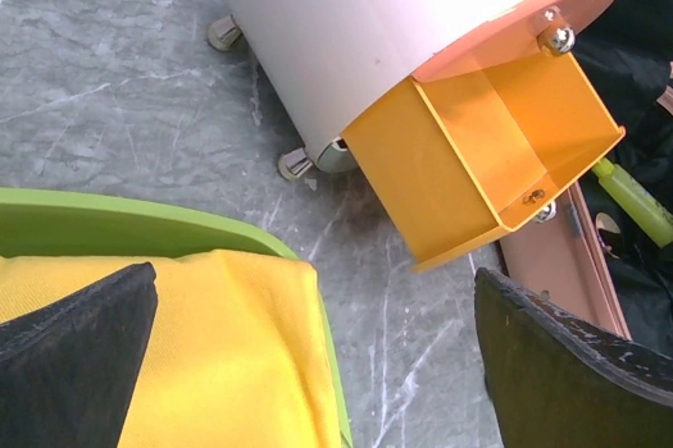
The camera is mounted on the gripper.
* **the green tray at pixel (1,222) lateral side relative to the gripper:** left
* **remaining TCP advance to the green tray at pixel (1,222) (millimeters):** 76
